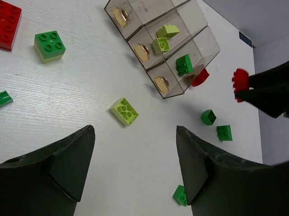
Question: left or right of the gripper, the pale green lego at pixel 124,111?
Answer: left

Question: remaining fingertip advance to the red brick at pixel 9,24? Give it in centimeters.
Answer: about 16.9 centimeters

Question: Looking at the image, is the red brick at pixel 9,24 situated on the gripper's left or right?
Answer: left

